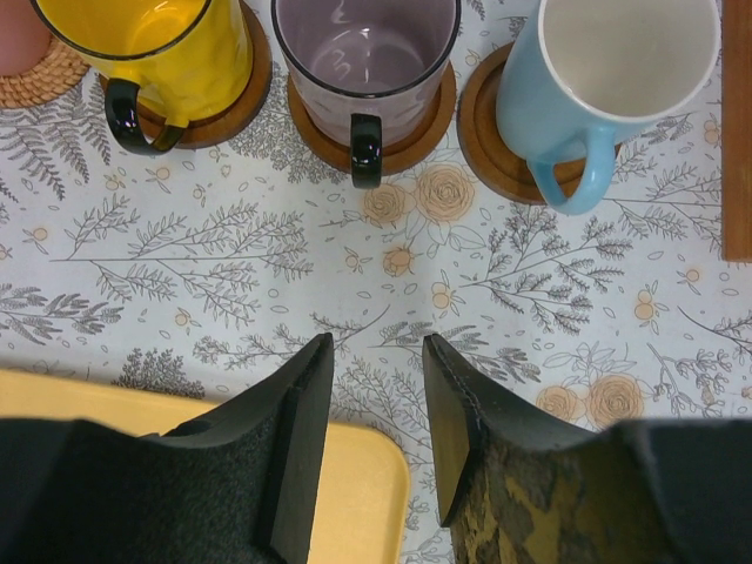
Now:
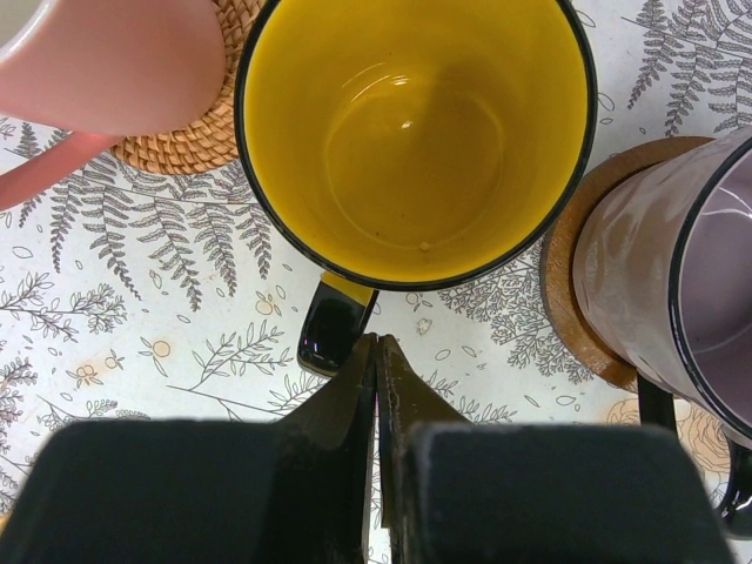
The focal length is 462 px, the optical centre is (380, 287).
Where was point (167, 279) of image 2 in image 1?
[36, 182]
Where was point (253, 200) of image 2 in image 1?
[89, 113]
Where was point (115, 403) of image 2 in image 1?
[10, 285]
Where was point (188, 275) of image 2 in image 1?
[51, 175]
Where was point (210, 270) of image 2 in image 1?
[68, 168]
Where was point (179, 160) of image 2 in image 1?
[29, 94]
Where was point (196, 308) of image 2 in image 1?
[62, 197]
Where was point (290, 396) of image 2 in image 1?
[143, 243]
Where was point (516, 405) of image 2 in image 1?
[302, 209]
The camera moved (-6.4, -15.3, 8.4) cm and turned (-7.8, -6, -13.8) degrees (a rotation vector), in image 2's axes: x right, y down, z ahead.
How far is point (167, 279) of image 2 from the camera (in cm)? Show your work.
Same point in image 1: (36, 182)
Lens distortion: small
Without the rotation = (36, 182) rotated by (7.8, 6, 13.8) degrees = (131, 50)
Shift in y = 50 − 279 = -229 px
Pixels from centre = 50 − 287 = -237 px
Depth = (focal length × move down − pixels from centre × move ahead) ÷ shift = (462 × (-15.3) − (-237) × 8.4) ÷ (-229) = (-7068.6 − (-1990.8)) ÷ (-229) = -5077.8 ÷ (-229) = 22.2 cm
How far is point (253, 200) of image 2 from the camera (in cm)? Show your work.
Same point in image 1: (89, 113)
Lens distortion: small
Without the rotation = (89, 113) rotated by (7.8, 6, 13.8) degrees = (191, -12)
Shift in y = -12 − 200 = -212 px
Pixels from centre = -12 − 287 = -299 px
Depth = (focal length × move down − pixels from centre × move ahead) ÷ shift = (462 × (-15.3) − (-299) × 8.4) ÷ (-212) = (-7068.6 − (-2511.6)) ÷ (-212) = -4557 ÷ (-212) = 21.5 cm
